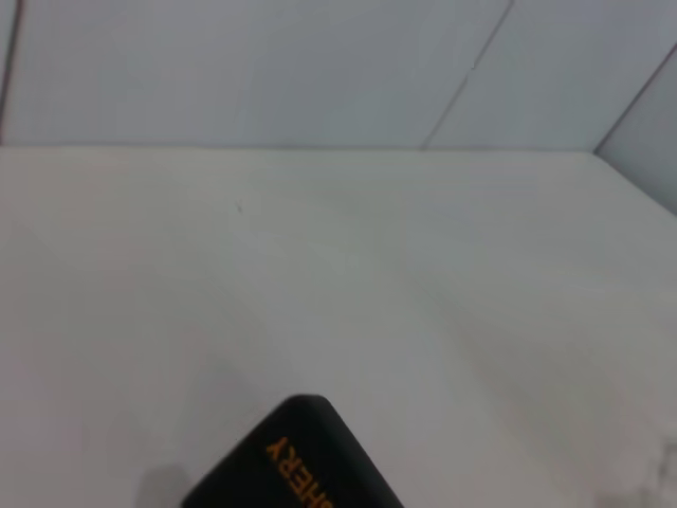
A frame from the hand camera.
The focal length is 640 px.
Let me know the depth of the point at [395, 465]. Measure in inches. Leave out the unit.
14.0
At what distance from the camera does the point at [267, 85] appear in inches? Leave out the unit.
19.2
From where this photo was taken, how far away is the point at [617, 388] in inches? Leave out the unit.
19.5
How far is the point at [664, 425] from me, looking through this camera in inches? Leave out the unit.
19.1
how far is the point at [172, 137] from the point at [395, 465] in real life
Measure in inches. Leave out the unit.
11.3
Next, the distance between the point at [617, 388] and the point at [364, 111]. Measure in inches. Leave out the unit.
12.1
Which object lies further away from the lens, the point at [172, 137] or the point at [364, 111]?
point at [364, 111]
